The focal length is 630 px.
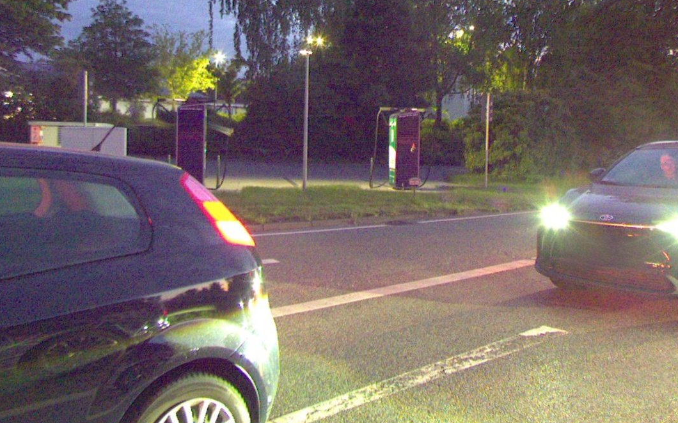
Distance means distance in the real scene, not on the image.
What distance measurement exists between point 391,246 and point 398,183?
9.23 m

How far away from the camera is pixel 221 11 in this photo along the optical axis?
33.7m

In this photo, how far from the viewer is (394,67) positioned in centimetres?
3639

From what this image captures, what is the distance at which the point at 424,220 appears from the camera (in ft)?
41.7

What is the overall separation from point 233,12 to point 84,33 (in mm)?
16630

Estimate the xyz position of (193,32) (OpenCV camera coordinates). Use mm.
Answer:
(-16227, -19166, 68929)

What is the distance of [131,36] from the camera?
4467cm

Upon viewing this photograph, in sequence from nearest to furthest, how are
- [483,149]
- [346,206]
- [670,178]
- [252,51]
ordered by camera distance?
1. [670,178]
2. [346,206]
3. [483,149]
4. [252,51]

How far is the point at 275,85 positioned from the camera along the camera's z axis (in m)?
35.5

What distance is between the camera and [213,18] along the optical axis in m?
34.0

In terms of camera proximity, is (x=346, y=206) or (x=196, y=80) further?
(x=196, y=80)

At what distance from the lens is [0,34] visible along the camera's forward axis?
2094cm

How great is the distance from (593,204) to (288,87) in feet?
90.6

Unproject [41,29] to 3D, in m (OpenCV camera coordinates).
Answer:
(-11.09, -6.52, 22.79)

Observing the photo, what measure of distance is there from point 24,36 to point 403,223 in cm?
1575

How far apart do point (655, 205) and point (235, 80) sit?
51931 mm

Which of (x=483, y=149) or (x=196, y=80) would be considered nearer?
(x=483, y=149)

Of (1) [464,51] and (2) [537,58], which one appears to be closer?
(1) [464,51]

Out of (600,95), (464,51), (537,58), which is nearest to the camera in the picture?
(600,95)

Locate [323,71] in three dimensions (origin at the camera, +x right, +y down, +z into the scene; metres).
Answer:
(-0.93, -8.45, 39.09)

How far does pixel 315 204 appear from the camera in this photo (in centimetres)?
1397

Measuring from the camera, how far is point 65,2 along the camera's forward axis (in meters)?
22.1

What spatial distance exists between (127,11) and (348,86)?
758 inches
